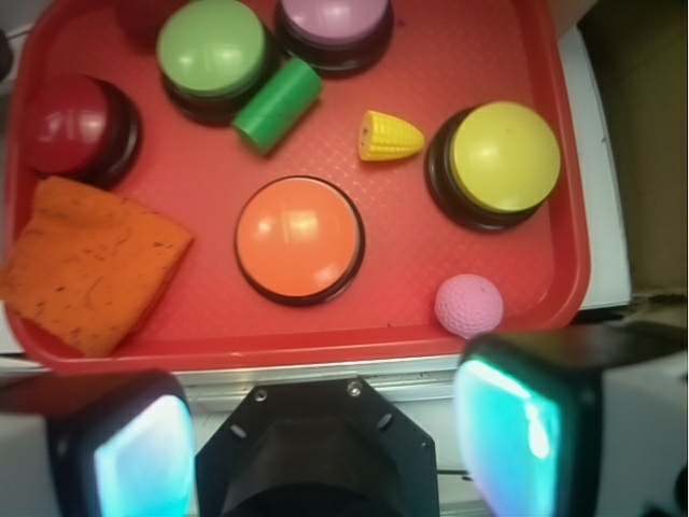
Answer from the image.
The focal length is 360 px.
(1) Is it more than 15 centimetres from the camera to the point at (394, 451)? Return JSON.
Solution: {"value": true}
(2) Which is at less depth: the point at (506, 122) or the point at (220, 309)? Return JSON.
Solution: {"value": "point at (506, 122)"}
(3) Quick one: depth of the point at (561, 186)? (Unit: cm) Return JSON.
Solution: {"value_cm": 24.3}
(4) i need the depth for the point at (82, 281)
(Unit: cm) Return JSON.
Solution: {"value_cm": 23.1}
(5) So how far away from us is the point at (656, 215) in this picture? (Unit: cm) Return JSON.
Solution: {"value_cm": 23.1}
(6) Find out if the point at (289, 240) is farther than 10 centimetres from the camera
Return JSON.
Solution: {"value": true}
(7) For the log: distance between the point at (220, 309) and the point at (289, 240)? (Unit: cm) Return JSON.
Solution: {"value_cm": 7.7}
